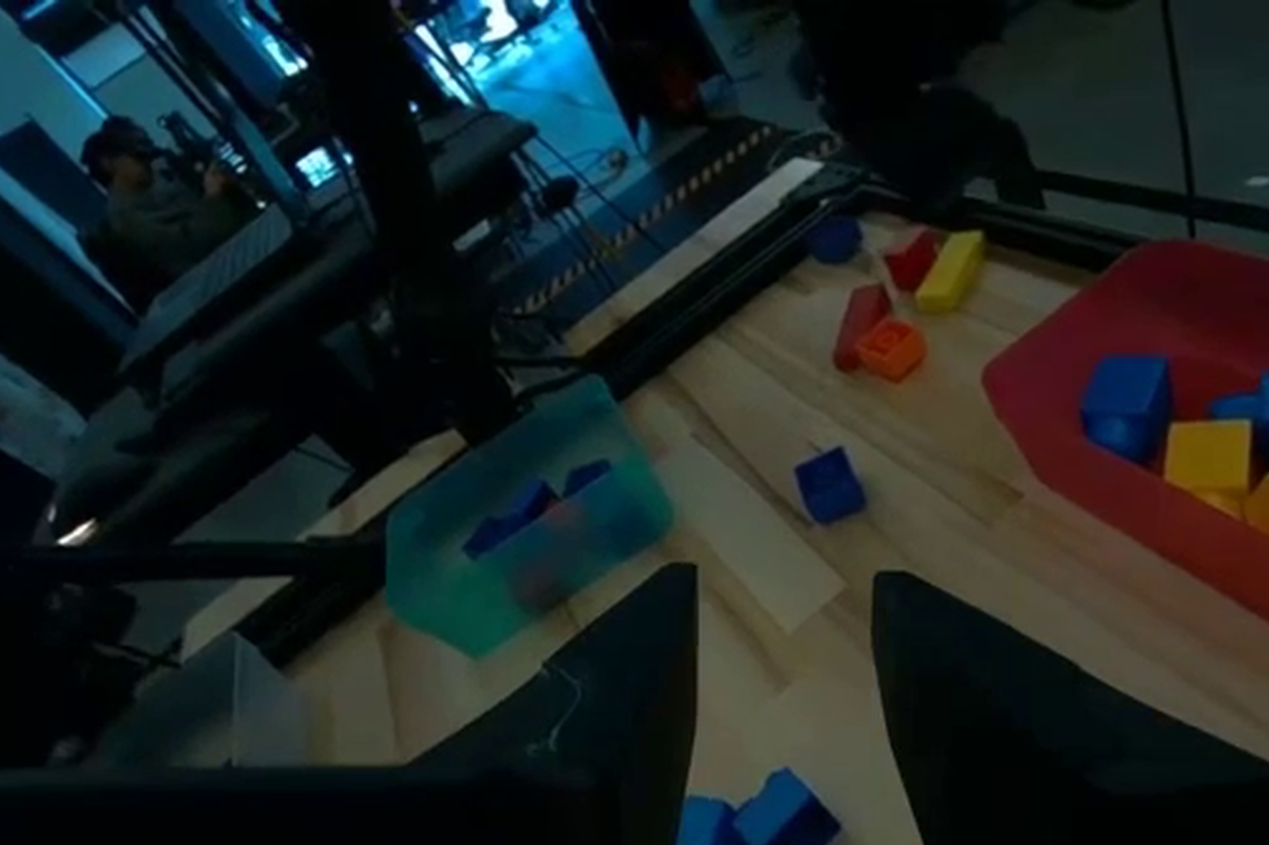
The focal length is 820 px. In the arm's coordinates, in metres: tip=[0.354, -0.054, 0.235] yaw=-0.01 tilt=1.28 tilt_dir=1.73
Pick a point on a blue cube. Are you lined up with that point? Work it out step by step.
Blue cube: at (828, 483)
Where the gripper would land if lowered straight down: below the picture
Offset right in the picture ≈ -0.061 m
Offset up in the picture ≈ 0.271 m
Picture right, in the arm's axes = (cos(yaw), sin(yaw)) = (cos(-0.01), sin(-0.01)) = (1.000, -0.010)
Picture up, in the arm's axes = (-sin(yaw), cos(yaw)) = (0.010, 1.000)
Move = offset right · picture right + offset up · picture up = -0.061 · (1.000, -0.010) + 0.271 · (0.010, 1.000) = (-0.058, 0.272) m
New position = tip + move = (0.354, -0.054) + (-0.058, 0.272) = (0.296, 0.218) m
Distance to move = √((-0.058)² + 0.272²) = 0.278 m
Lined up (within 0.02 m)? 0.278 ≥ 0.02, so no
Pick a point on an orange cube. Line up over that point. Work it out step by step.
Orange cube: at (891, 349)
Where the gripper would land if lowered straight down: below the picture
Offset right in the picture ≈ -0.007 m
Offset up in the picture ≈ 0.374 m
Picture right, in the arm's axes = (cos(yaw), sin(yaw)) = (cos(-0.01), sin(-0.01)) = (1.000, -0.010)
Picture up, in the arm's axes = (-sin(yaw), cos(yaw)) = (0.010, 1.000)
Move = offset right · picture right + offset up · picture up = -0.007 · (1.000, -0.010) + 0.374 · (0.010, 1.000) = (-0.003, 0.374) m
New position = tip + move = (0.354, -0.054) + (-0.003, 0.374) = (0.351, 0.320) m
Distance to move = √((-0.003)² + 0.374²) = 0.374 m
Lined up before moving (within 0.02 m)? 0.374 ≥ 0.02, so no
